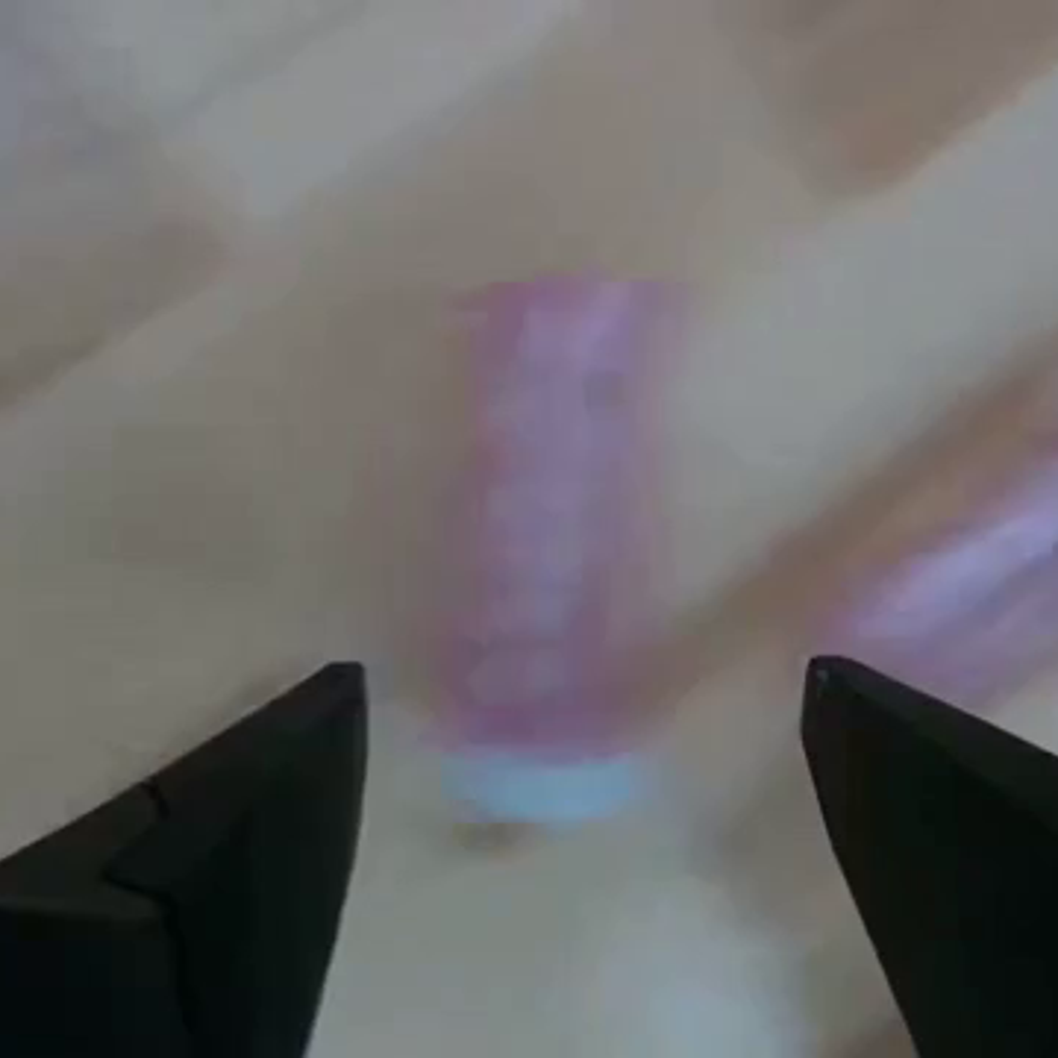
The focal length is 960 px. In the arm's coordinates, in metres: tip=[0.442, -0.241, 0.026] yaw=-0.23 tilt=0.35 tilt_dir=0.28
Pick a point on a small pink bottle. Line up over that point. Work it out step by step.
Small pink bottle: pixel (542, 762)
Where the gripper would land: (518, 646)
Error right in the picture: about 0.003 m
Error up in the picture: about -0.018 m
Picture right, in the arm's axes = (cos(yaw), sin(yaw)) = (cos(-0.23), sin(-0.23)) = (0.974, -0.228)
Picture up, in the arm's axes = (-sin(yaw), cos(yaw)) = (0.228, 0.974)
Move = error right * picture right + error up * picture up = 0.003 * (0.974, -0.228) + (-0.018) * (0.228, 0.974) = (-0.001, -0.018) m
Goal = tip + move = (0.442, -0.241) + (-0.001, -0.018) = (0.441, -0.259) m
Length of the move = sqrt((-0.001)^2 + (-0.018)^2) = 0.018 m
Lined up before moving (within 0.02 m)? 0.018 < 0.02, so yes
